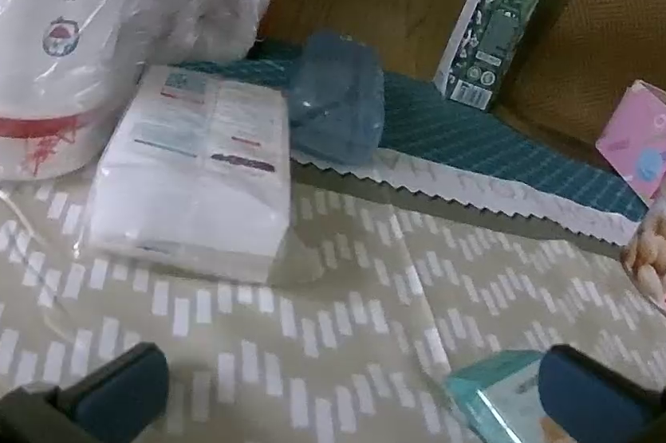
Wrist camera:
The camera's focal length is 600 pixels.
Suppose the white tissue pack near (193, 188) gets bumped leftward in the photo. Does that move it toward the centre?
no
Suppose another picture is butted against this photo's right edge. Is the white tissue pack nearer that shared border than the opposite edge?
no
